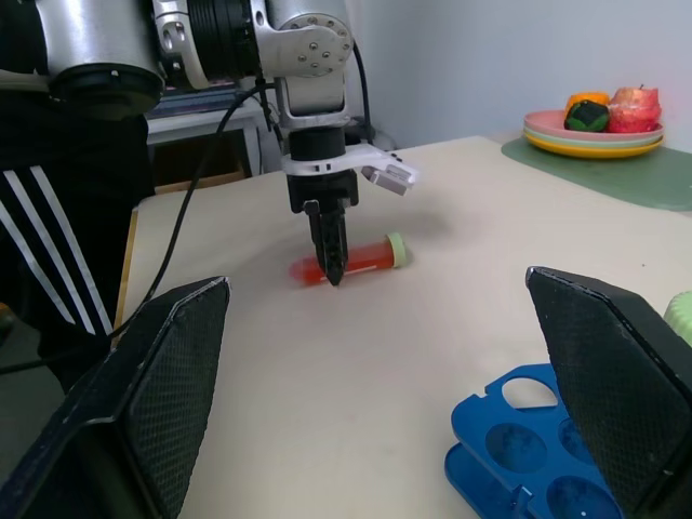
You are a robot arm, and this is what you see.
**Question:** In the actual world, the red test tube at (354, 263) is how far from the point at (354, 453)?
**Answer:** Roughly 19.1 centimetres

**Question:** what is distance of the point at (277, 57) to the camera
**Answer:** Roughly 29.9 centimetres

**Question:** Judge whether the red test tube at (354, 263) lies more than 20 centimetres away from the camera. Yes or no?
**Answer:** Yes

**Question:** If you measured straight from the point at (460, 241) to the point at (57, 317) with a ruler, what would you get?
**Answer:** Roughly 62.4 centimetres

